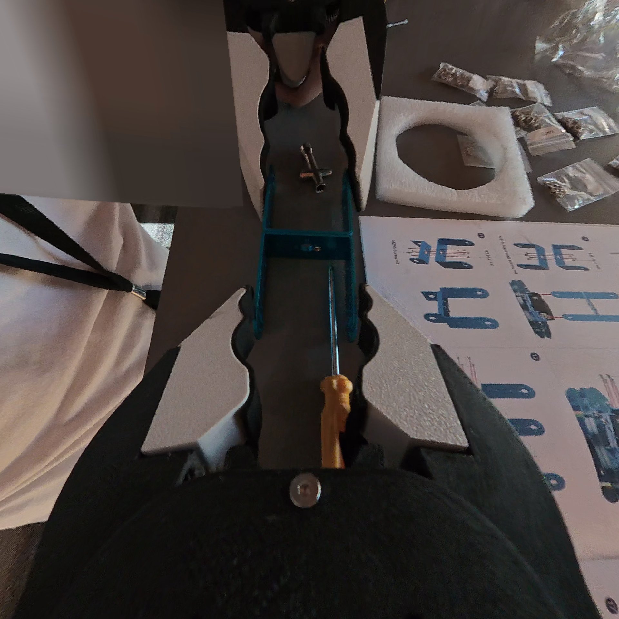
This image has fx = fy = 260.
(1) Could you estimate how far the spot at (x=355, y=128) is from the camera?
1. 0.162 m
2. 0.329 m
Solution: 1
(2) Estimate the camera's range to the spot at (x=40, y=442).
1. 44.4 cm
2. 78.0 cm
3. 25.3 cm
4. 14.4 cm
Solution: 4
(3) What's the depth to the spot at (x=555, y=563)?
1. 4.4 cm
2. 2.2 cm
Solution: 1
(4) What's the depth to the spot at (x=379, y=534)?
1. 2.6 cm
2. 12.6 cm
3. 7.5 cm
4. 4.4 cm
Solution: 4
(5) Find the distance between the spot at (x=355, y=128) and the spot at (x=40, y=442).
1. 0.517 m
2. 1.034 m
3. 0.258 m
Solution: 3
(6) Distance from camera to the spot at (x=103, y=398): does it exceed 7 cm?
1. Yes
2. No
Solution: 1
